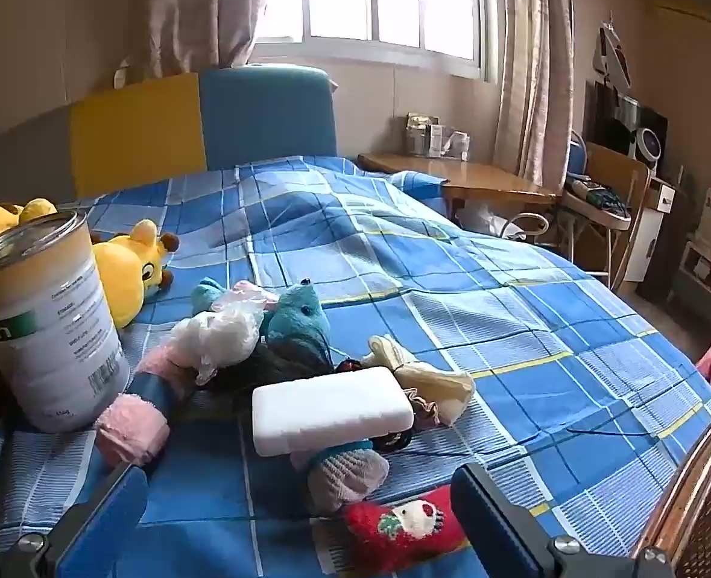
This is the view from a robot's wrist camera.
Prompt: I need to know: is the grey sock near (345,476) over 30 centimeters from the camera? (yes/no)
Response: no

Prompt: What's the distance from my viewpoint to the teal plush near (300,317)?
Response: 30.9 centimeters

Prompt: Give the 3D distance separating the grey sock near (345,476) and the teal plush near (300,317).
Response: 14.6 centimeters

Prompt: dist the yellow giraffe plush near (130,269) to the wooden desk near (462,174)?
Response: 106.7 centimeters

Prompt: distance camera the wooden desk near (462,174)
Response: 115.1 centimeters

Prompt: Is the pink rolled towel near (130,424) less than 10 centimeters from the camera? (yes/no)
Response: no

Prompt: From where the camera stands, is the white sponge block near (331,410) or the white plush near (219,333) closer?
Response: the white sponge block

